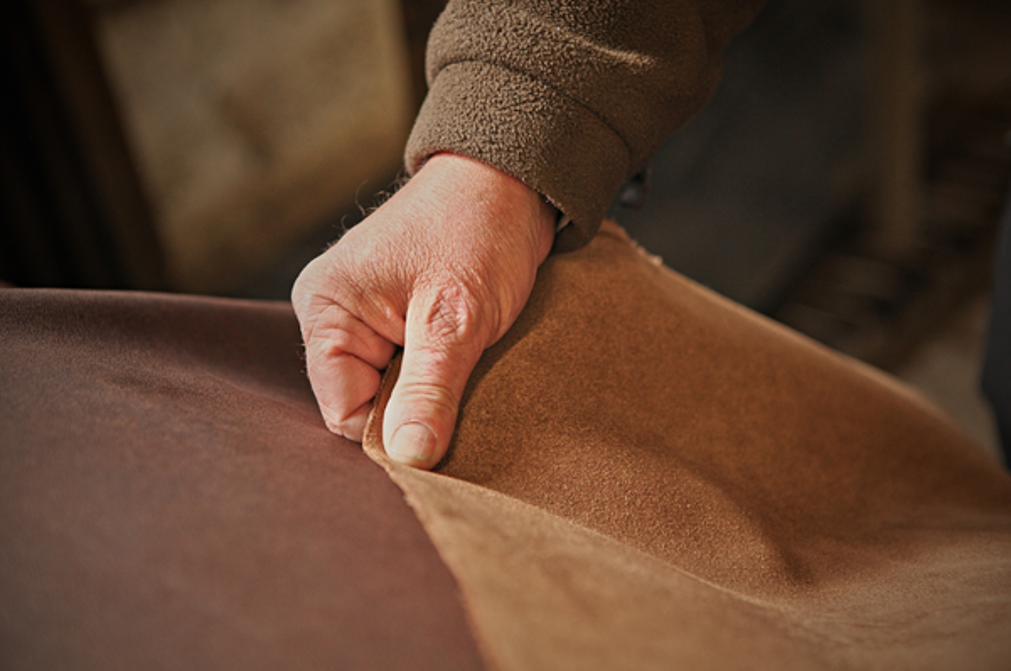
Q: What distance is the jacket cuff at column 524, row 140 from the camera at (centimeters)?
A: 35.5 centimeters
